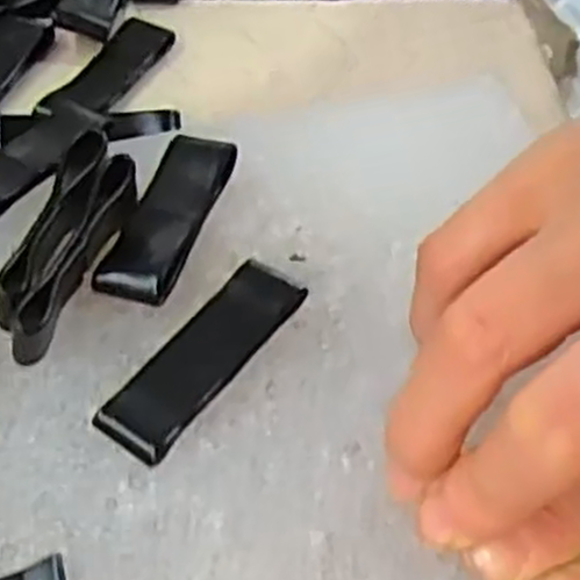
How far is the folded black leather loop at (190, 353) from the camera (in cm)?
21.0
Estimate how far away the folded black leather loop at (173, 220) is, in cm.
23.3
